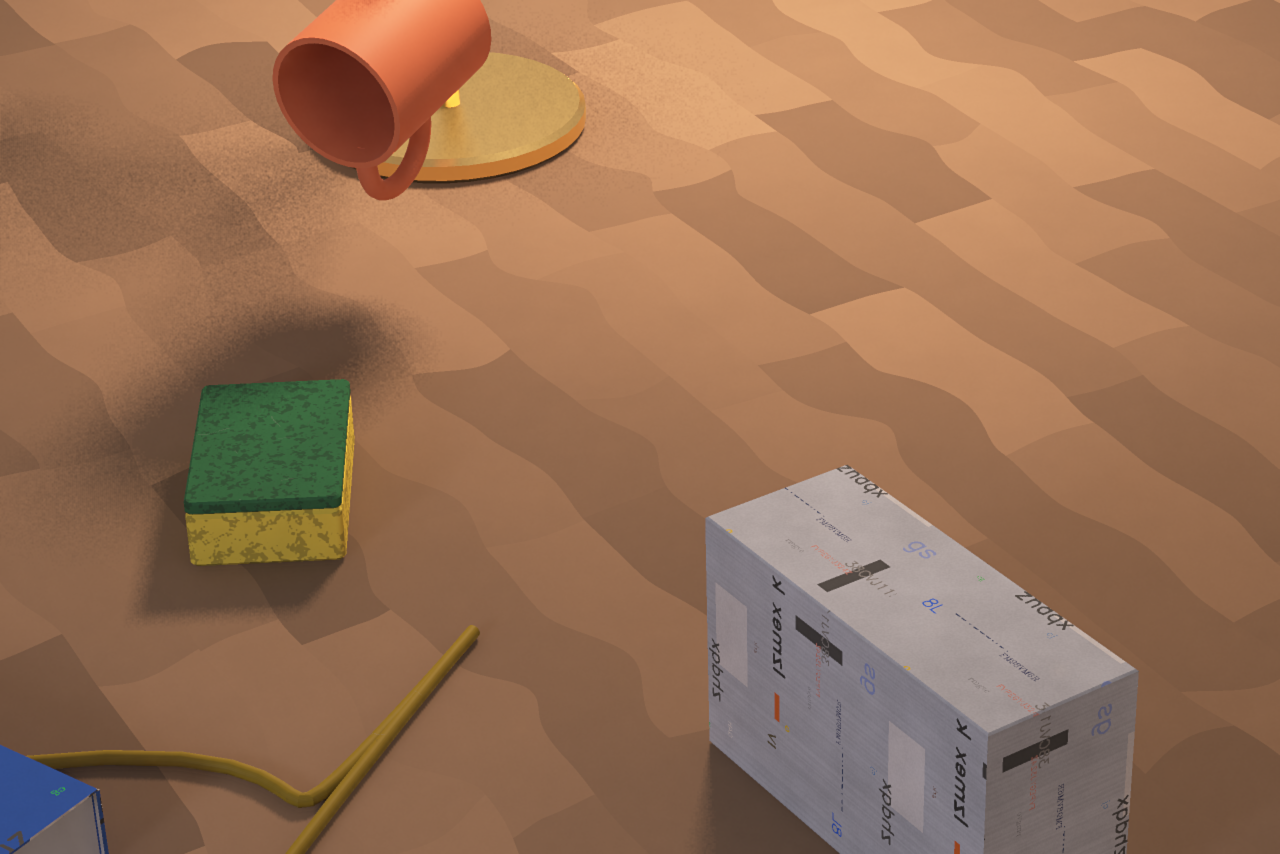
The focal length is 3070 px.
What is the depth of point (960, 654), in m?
1.04
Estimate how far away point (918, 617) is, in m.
1.06
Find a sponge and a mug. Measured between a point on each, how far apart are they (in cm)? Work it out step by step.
Sponge: at (270, 473), depth ≈ 129.3 cm
Mug: at (404, 63), depth ≈ 139.8 cm
Offset in the image plane ≈ 19.1 cm
Depth offset = 139.8 − 129.3 = 10.5 cm
Distance = √(offset in the image plane² + depth offset²) = √(19.1² + 10.5²) = 21.8 cm
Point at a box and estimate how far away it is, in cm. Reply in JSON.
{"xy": [908, 683], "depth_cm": 103.6}
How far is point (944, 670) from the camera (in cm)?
103.5
